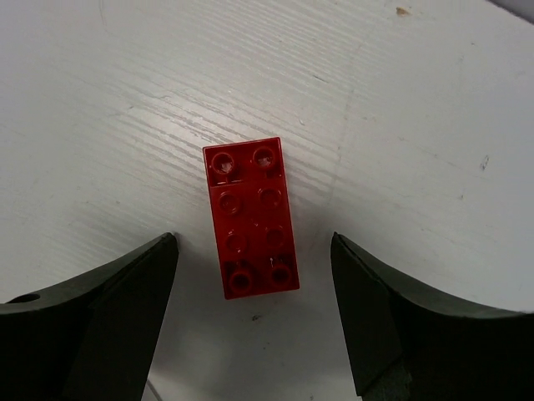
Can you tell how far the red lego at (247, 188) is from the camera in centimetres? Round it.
13 centimeters
